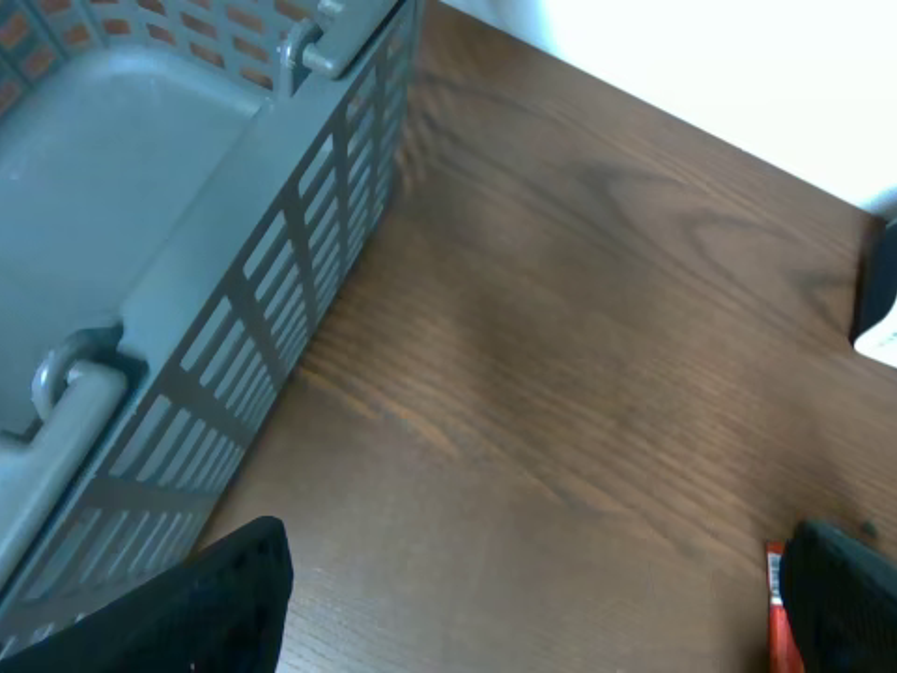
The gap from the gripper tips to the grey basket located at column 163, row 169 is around 43.5 centimetres.
